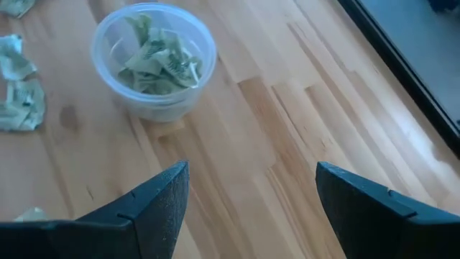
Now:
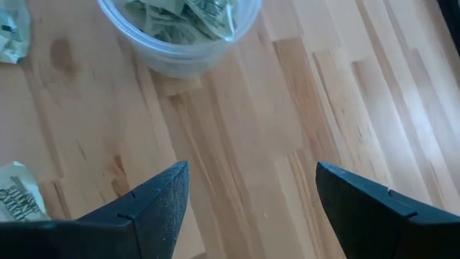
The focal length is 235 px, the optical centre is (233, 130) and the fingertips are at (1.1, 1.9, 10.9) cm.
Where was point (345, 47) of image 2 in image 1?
[296, 77]
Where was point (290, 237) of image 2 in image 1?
[279, 244]
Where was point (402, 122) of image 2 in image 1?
[358, 130]
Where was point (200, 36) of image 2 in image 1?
[175, 87]
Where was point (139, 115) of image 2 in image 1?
[135, 156]
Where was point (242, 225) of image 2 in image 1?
[234, 238]
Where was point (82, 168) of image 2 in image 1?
[90, 206]
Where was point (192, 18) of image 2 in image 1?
[168, 75]
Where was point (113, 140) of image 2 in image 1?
[115, 179]
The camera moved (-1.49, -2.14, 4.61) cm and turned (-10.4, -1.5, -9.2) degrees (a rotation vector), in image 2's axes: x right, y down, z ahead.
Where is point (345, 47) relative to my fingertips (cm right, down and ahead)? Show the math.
Same point in image 1: (296, 77)
Lens distortion: small
With the camera's turn undone = (296, 77) rotated by (10.4, 1.5, 9.2) degrees = (318, 42)
Disparity in x = 318 - 345 = -27 px
Pixels from centre = 318 - 233 = 85 px
Depth = (focal length * move right - pixels from centre * move ahead) / disparity = (235 * (-1.49) - 85 * 4.61) / (-27) = (-350.15 - 391.85) / (-27) = -742 / (-27) = 27.5 cm
Right of the camera = (x - centre x) * depth / focal length = (345 - 233) * 27.5 / 235 = 13.1 cm
Down from the camera = (y - centre y) * depth / focal length = (47 - 130) * 27.5 / 235 = -9.7 cm
Offset = (right, down, depth) - fingertips = (13.1, -9.7, 27.5) - (1.1, 1.9, 10.9) = (12.0, -11.6, 16.6) cm
Between the fingers? no
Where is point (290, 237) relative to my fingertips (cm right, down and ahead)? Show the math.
Same point in image 1: (279, 244)
Lens distortion: small
With the camera's turn undone = (279, 244) rotated by (10.4, 1.5, 9.2) degrees = (268, 201)
Disparity in y = 201 - 237 = -36 px
Pixels from centre = 201 - 130 = 71 px
Depth = (focal length * move down - pixels from centre * move ahead) / disparity = (235 * (-2.14) - 71 * 4.61) / (-36) = (-502.9 - 327.31) / (-36) = -830.21 / (-36) = 23.1 cm
Right of the camera = (x - centre x) * depth / focal length = (290 - 233) * 23.1 / 235 = 5.6 cm
Down from the camera = (y - centre y) * depth / focal length = (237 - 130) * 23.1 / 235 = 10.5 cm
Offset = (right, down, depth) - fingertips = (5.6, 10.5, 23.1) - (1.1, 1.9, 10.9) = (4.5, 8.6, 12.2) cm
Between the fingers? no
